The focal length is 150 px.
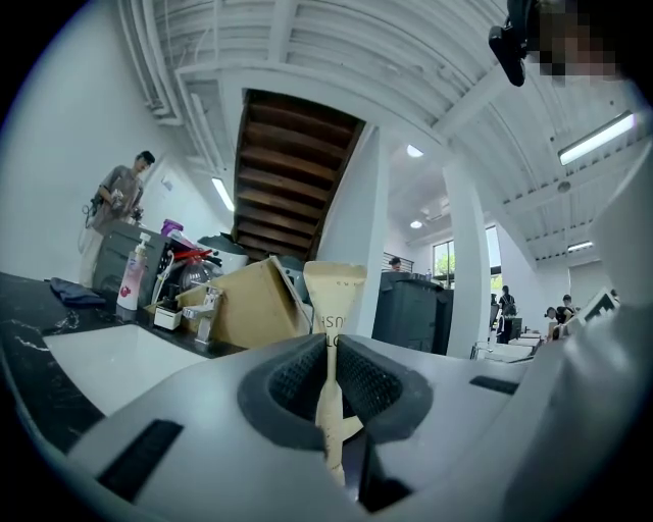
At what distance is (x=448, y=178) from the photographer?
1.300 m

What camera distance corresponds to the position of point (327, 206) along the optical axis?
6.383 feet

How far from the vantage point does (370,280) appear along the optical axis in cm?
82.1

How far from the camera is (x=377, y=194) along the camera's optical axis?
962 millimetres

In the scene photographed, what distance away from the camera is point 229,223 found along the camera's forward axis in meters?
3.155

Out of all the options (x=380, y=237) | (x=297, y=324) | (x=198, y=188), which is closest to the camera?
(x=297, y=324)

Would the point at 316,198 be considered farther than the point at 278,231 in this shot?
No

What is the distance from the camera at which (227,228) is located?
3.137 metres

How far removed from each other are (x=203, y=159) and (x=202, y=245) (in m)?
1.811

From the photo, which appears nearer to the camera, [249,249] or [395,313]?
[395,313]

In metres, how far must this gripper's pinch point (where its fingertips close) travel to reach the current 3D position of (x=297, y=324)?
0.440

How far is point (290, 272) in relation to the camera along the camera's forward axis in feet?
4.772

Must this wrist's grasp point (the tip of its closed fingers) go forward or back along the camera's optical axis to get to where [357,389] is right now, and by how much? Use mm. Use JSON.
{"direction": "back", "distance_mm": 37}

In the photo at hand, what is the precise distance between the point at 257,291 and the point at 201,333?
21.6 cm

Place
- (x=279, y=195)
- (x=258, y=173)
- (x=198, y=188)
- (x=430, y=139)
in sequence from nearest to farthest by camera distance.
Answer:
(x=430, y=139)
(x=258, y=173)
(x=279, y=195)
(x=198, y=188)

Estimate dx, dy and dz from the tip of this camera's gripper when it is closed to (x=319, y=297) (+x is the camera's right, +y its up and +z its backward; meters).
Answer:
(-0.015, 0.025, -0.001)

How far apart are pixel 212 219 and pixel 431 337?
4.409 m

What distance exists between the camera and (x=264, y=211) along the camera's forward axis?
6.863 ft

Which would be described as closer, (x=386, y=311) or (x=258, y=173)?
(x=386, y=311)

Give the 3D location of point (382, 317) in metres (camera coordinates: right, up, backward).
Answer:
(0.352, -0.393, -0.952)

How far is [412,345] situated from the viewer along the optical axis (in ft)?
2.796

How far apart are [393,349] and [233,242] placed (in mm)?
1622

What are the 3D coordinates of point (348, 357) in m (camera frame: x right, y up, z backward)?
(0.012, -0.062, -0.086)

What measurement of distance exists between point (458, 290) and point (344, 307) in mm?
1379

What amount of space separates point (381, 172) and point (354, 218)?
1.379 feet

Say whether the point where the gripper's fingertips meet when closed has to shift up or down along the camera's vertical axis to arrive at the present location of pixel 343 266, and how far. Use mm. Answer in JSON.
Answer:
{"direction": "up", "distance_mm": 47}

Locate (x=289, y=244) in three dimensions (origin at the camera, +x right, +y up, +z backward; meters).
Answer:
(-0.637, 0.232, -2.415)
